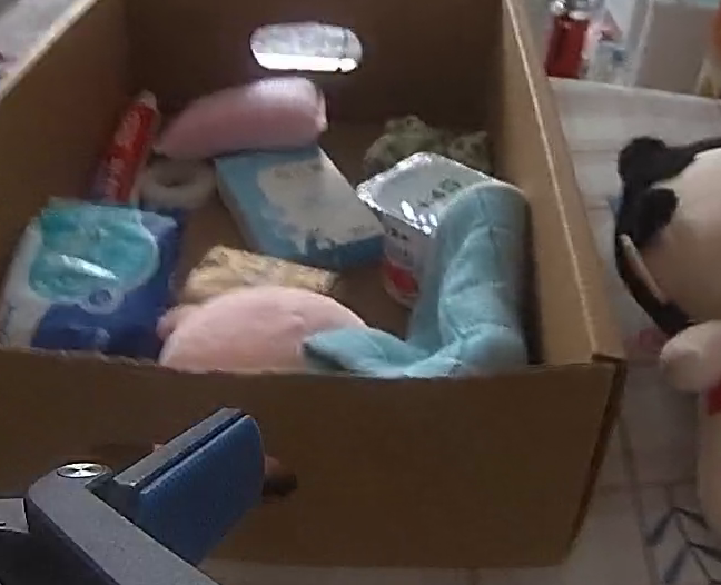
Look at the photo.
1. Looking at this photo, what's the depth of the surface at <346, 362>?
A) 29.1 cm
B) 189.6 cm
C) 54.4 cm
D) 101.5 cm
A
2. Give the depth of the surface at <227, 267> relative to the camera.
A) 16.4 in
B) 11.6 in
A
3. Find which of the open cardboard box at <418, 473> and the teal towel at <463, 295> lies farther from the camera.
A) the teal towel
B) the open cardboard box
A
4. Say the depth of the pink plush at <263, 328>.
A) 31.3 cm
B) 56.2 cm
A
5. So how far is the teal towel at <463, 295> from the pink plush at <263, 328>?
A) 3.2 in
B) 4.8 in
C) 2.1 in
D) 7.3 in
A
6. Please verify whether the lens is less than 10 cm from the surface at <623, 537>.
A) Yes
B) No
B
